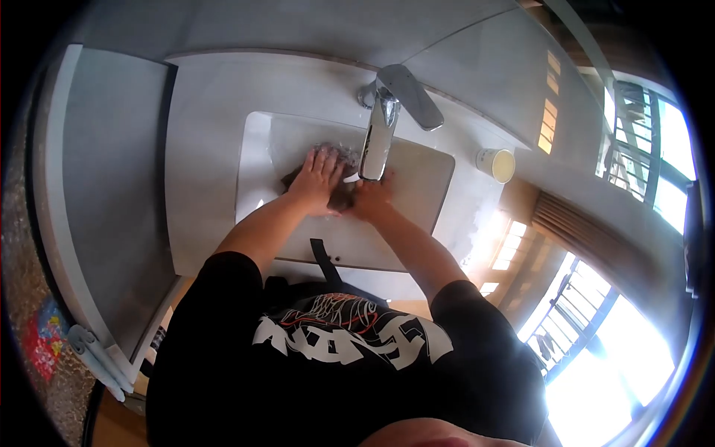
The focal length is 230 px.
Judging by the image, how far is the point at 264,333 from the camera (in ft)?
0.686

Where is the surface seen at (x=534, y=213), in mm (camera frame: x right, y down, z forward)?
(1619, -214, 1542)

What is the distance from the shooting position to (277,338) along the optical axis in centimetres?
21.6

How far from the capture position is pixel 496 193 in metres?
0.499

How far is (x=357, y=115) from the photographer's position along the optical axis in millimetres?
362

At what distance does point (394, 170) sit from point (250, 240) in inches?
15.00

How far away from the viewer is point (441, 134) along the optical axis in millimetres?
409

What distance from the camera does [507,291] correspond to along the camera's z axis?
6.310 feet

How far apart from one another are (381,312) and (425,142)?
0.337 meters

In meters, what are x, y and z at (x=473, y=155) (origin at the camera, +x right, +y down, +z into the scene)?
(0.275, -0.185, 0.437)

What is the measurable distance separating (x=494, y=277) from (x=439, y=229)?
175.2 cm

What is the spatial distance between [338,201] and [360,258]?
0.473 ft

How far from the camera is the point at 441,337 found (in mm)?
236

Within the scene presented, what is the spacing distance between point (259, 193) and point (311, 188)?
4.71 inches

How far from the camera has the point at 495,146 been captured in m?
0.434

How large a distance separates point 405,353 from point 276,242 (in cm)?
24.0

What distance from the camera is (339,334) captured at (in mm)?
252

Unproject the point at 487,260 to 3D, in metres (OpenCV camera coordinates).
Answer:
(1.160, 0.191, 1.705)
